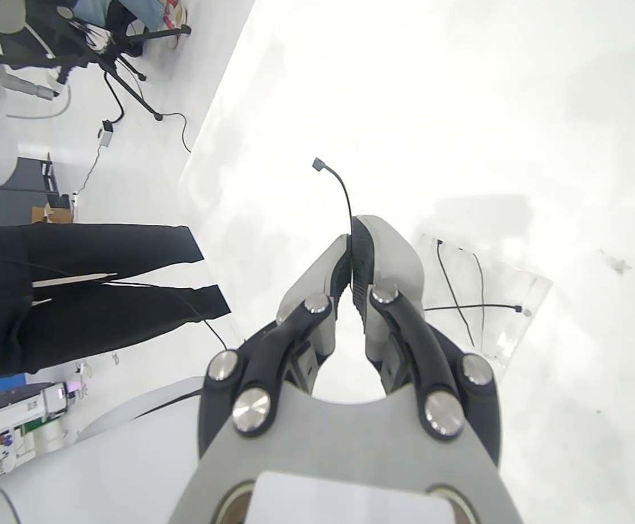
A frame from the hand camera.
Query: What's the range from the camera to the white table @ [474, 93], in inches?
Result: 7.1 inches, roughly.
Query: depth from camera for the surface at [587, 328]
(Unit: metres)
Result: The camera is 0.162 metres from the surface at [587, 328].
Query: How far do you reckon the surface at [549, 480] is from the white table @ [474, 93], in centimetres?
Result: Best guess: 31.1 centimetres.
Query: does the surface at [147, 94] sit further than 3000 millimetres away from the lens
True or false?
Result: False.
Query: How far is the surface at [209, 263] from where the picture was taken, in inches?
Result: It's 19.2 inches away.
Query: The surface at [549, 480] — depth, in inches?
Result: 7.6 inches or so.
